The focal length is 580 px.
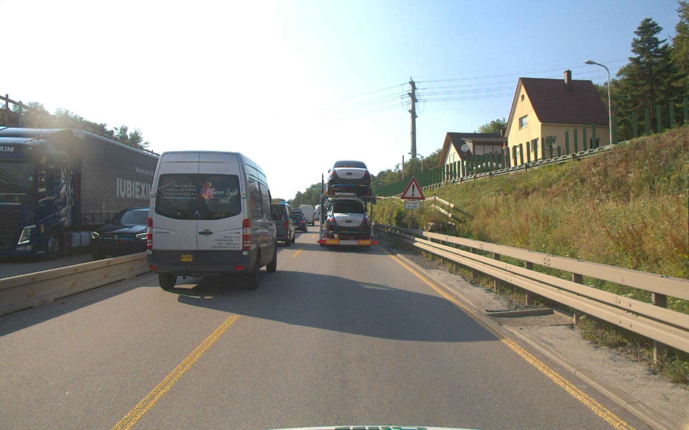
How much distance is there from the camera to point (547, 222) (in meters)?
18.0

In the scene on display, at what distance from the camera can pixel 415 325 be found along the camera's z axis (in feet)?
26.5

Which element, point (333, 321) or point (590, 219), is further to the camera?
point (590, 219)

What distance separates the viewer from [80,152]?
1936 cm

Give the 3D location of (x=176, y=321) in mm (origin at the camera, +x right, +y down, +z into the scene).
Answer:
(-2460, 1485, 8185)

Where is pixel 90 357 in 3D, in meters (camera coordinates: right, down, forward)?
(-2.77, 1.49, 6.19)

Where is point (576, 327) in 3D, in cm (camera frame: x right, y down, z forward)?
(296, 145, 759)

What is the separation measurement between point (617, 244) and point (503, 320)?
5.57 meters

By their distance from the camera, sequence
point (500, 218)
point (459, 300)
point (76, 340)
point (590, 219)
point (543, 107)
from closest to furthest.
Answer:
1. point (76, 340)
2. point (459, 300)
3. point (590, 219)
4. point (500, 218)
5. point (543, 107)

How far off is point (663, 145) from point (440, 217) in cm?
1090

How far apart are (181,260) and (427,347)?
5.21m

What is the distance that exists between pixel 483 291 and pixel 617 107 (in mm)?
62388

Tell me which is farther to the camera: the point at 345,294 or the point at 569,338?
the point at 345,294

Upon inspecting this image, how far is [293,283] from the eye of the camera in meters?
12.9

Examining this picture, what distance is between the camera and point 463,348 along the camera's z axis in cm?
671

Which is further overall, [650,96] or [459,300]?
[650,96]

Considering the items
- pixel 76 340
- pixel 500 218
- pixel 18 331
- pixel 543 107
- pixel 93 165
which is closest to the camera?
pixel 76 340

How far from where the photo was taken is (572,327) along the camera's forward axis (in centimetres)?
751

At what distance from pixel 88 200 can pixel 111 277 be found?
8685 mm

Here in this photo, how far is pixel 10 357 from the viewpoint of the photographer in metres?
6.10

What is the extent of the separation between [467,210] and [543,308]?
20201mm

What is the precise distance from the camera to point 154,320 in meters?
8.45

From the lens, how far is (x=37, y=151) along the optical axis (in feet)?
55.3
